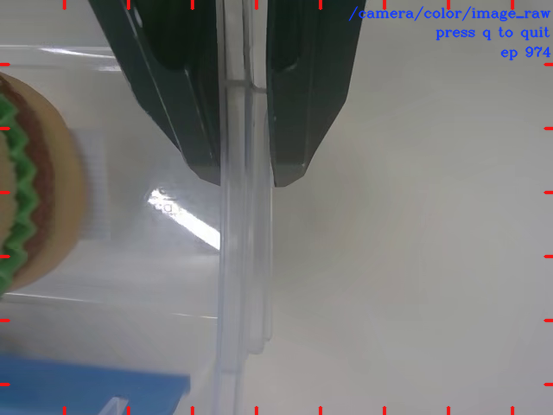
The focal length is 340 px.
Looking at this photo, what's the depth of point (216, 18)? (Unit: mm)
That's 75 mm.
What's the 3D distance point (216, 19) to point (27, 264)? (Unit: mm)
That's roughly 101 mm.
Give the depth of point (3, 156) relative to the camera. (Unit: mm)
Roughly 101 mm from the viewpoint.
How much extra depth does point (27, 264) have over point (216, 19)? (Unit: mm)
Just about 39 mm.
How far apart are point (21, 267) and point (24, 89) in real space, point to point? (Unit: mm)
About 61 mm.
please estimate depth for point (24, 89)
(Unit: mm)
Around 115 mm.
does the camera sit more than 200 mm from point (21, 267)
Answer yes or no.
no
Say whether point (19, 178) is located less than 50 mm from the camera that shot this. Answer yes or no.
no
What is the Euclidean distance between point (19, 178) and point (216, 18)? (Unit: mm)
roughly 78 mm
